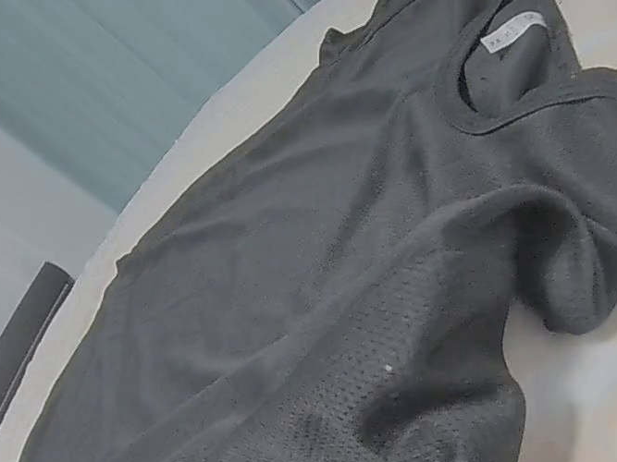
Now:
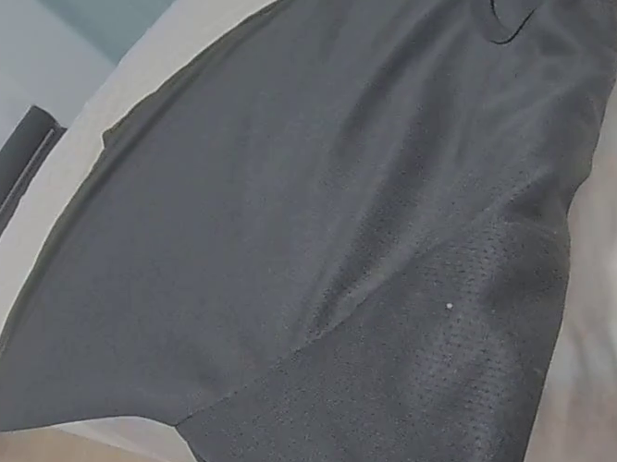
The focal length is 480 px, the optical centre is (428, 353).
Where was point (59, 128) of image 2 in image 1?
[72, 280]
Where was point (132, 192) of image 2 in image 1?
[103, 385]
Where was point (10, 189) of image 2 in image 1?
[28, 345]
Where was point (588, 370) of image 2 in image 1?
out of view
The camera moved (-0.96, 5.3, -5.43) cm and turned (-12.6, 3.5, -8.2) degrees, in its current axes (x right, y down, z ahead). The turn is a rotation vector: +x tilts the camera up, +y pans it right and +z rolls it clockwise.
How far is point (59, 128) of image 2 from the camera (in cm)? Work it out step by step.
Same point in image 1: (72, 280)
Lens distortion: too large to triangulate
Estimated depth ≈ 187.3 cm
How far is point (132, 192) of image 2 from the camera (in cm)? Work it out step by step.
Same point in image 1: (103, 385)
Lens distortion: too large to triangulate
Estimated depth ≈ 33.7 cm
